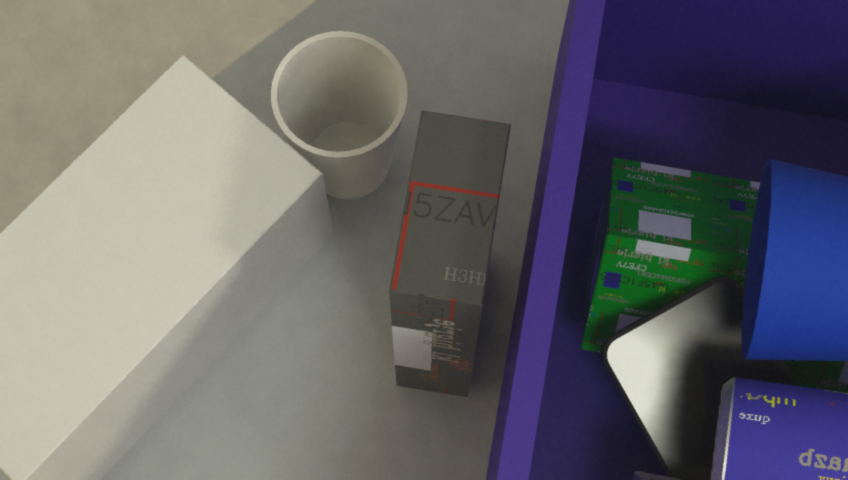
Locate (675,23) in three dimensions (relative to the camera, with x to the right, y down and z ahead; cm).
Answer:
(12.8, -11.0, 74.0)

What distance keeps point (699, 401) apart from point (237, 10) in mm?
1113

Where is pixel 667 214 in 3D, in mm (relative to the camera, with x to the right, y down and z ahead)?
(119, -12, 708)

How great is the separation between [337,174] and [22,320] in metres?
0.174

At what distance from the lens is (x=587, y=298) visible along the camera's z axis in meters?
0.747

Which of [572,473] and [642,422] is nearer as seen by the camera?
[642,422]

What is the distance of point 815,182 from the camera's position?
0.616 metres

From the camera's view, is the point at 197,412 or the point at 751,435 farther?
the point at 197,412

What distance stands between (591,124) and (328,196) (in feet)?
0.500

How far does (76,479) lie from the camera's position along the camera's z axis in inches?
28.44

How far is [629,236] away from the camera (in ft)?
2.262

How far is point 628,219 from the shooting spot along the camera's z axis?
0.701 m

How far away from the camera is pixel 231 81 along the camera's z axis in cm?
82.5

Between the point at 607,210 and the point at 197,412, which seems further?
the point at 197,412

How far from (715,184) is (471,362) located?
0.520ft

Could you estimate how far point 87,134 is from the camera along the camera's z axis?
5.392 ft

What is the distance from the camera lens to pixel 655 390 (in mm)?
690

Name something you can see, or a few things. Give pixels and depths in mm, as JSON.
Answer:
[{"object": "box", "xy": [445, 250], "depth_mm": 595}]
